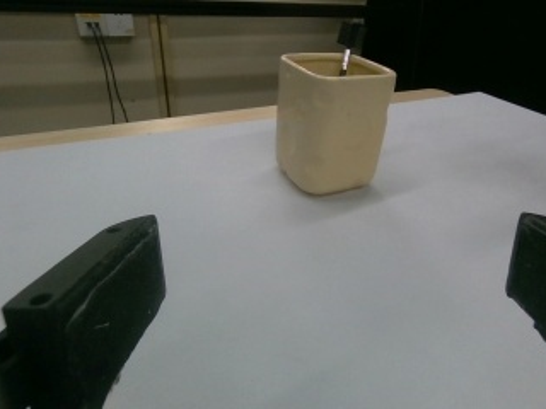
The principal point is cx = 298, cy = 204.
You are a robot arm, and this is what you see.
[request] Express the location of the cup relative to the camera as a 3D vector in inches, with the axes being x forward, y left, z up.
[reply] (11.3, -1.0, 3.0)
